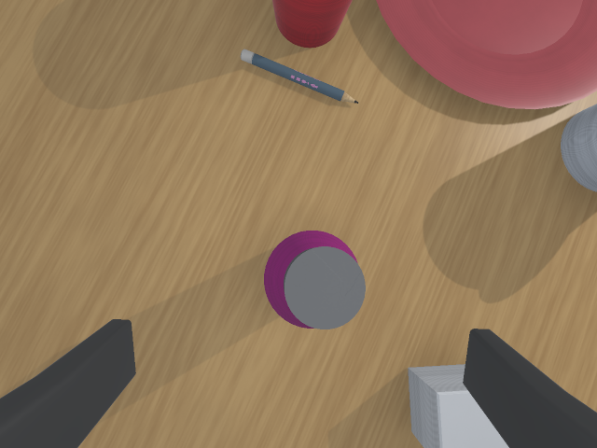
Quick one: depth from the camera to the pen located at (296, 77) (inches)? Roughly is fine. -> roughly 10 inches
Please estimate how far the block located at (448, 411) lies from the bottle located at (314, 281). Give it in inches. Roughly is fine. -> roughly 6 inches
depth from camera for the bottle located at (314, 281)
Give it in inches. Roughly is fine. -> roughly 5 inches
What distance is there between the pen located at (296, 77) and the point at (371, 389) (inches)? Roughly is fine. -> roughly 10 inches
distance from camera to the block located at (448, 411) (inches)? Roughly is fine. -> roughly 8 inches
